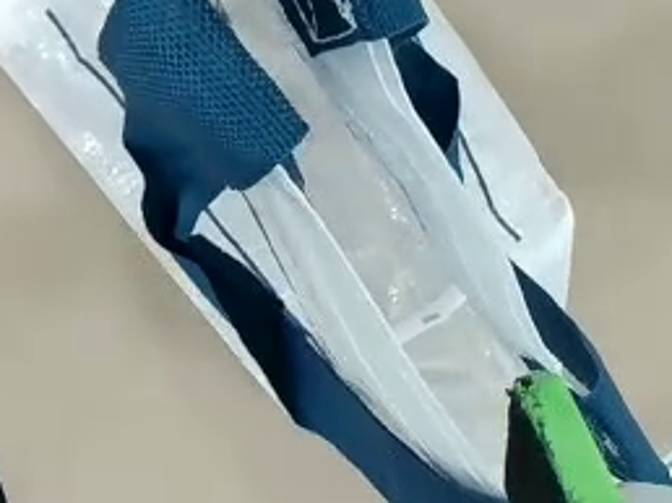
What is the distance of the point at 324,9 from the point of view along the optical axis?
0.166 m

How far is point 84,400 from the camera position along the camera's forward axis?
1.394ft

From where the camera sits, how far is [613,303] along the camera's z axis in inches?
20.31

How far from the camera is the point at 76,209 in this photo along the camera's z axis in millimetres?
408

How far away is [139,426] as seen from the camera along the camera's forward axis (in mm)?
436

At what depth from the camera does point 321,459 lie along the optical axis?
47.1 centimetres

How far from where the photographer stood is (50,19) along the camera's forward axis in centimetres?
38.5

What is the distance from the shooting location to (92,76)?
397mm

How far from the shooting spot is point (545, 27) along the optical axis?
0.471 metres
